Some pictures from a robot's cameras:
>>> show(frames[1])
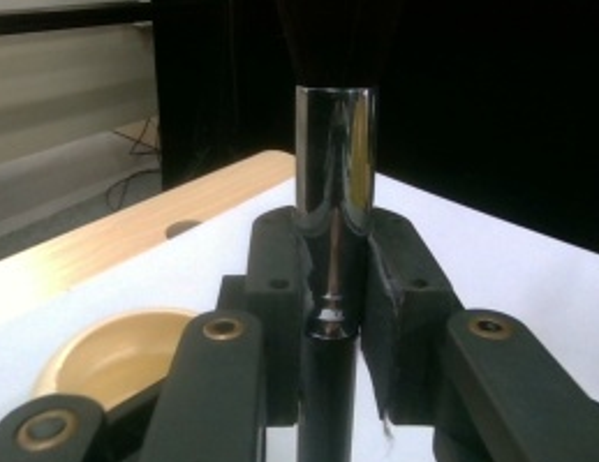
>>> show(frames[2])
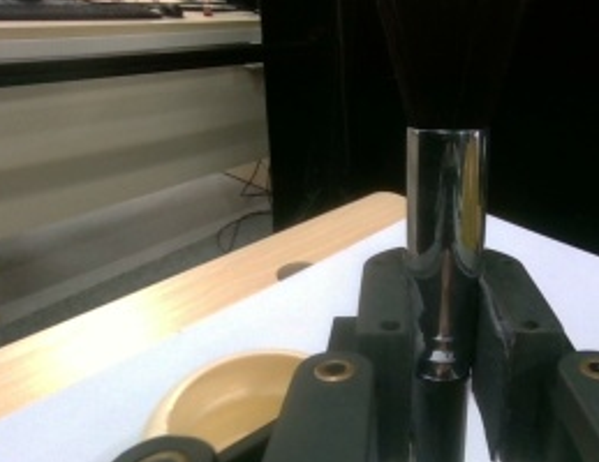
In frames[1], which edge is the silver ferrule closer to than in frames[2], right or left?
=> left
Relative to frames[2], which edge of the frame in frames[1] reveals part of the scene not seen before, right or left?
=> right
